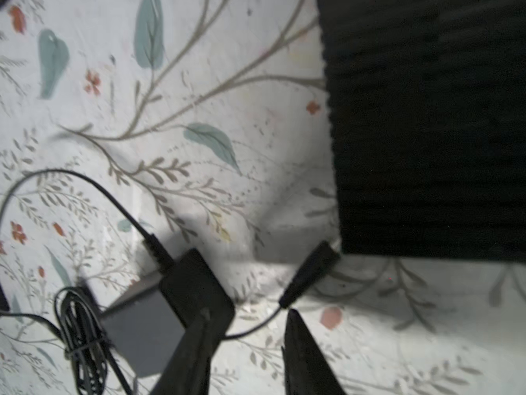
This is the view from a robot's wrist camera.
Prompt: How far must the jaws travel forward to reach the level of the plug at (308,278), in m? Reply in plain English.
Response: Only counting the approach direction, the plug at (308,278) is forward of the fingertip plane by 0.008 m.

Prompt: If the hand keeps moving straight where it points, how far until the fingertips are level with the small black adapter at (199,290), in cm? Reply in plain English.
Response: Along the gripper's pointing direction, the small black adapter at (199,290) lies ahead of the fingertips by 1.6 cm.

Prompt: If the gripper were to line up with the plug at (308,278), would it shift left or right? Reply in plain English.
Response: The side of the gripper that the plug at (308,278) is on is the right.

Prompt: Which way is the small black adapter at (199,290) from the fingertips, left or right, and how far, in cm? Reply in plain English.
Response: Compared with the fingertips, the small black adapter at (199,290) sits off to the side by 1.9 cm to the left.

